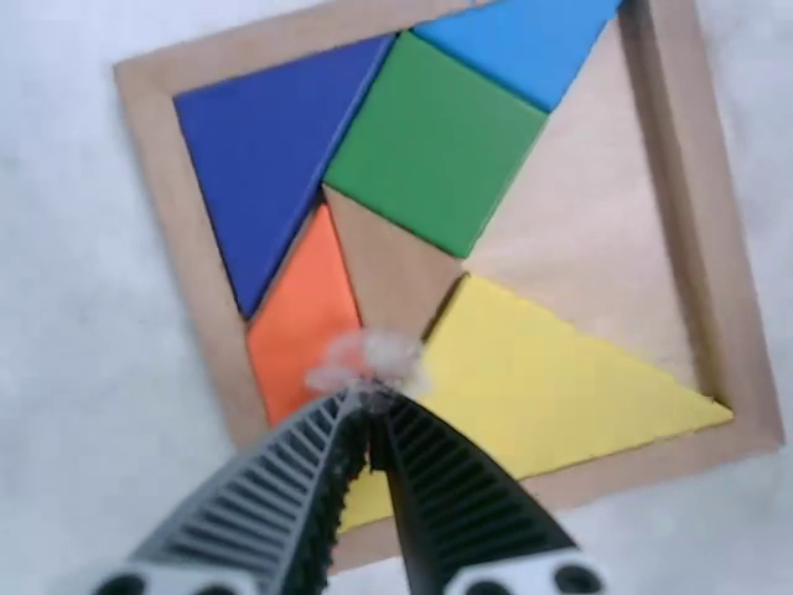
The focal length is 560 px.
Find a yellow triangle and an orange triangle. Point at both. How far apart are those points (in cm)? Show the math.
Yellow triangle: at (545, 386), depth ≈ 12.0 cm
Orange triangle: at (304, 316), depth ≈ 11.9 cm
Difference across the image ≈ 5.3 cm
Depth difference = 12.0 - 11.9 = 0.1 cm
Total distance = sqrt(difference across the image^2 + depth difference^2) = sqrt(5.3^2 + 0.1^2) = 5.3 cm
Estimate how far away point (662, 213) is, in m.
0.12
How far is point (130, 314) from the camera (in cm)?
12.7
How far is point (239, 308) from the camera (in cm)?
12.1
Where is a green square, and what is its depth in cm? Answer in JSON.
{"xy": [434, 141], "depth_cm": 11.3}
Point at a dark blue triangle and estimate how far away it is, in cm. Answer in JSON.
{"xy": [267, 149], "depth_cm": 11.4}
